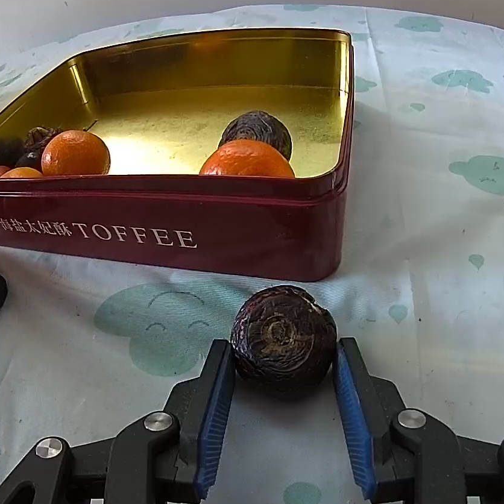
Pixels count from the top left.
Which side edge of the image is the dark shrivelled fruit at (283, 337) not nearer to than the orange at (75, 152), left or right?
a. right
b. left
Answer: b.
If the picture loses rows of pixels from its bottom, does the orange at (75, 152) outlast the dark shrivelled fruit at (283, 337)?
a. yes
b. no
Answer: a.
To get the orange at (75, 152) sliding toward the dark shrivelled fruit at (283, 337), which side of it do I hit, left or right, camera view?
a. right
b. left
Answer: b.
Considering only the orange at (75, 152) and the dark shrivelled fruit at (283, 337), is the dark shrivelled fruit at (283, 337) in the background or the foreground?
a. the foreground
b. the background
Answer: a.
